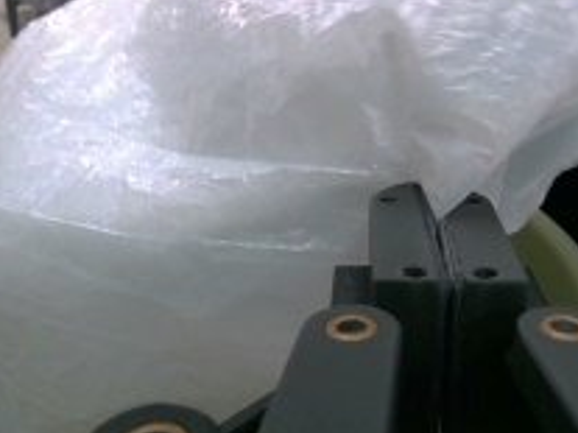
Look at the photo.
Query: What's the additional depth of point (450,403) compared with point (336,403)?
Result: 2.6 cm
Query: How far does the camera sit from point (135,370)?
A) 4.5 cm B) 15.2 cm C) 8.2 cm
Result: B
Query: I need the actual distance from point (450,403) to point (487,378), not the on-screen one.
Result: 0.7 cm
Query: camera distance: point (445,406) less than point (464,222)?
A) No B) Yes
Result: B
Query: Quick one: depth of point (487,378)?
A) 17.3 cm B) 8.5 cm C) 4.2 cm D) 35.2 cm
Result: B
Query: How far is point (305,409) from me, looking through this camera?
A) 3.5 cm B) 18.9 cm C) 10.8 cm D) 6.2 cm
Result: D
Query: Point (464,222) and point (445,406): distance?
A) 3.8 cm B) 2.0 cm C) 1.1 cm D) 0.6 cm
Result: A
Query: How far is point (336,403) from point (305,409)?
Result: 0.3 cm
